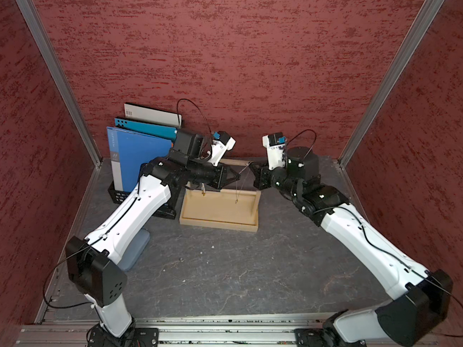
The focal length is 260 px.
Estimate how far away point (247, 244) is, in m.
0.96
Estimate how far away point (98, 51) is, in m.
0.88
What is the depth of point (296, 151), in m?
0.58
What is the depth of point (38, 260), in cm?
84.8
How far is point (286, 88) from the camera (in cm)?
98.1
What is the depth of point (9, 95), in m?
0.72
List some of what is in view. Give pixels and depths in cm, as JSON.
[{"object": "thin silver chain necklace", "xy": [237, 192], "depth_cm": 93.4}, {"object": "teal folder", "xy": [168, 132], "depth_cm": 93.4}, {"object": "white grey folder", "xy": [142, 113], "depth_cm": 100.8}, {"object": "blue folder", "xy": [127, 147], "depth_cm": 90.1}, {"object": "wooden jewelry display stand", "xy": [237, 210], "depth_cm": 104.5}, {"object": "black mesh file organizer", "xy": [167, 211], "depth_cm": 102.5}]
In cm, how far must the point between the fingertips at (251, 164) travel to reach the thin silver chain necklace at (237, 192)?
19.3
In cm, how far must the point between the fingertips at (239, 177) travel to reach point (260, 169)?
9.5
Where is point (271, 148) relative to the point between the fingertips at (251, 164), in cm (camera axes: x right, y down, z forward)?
3.8, -3.2, -9.8
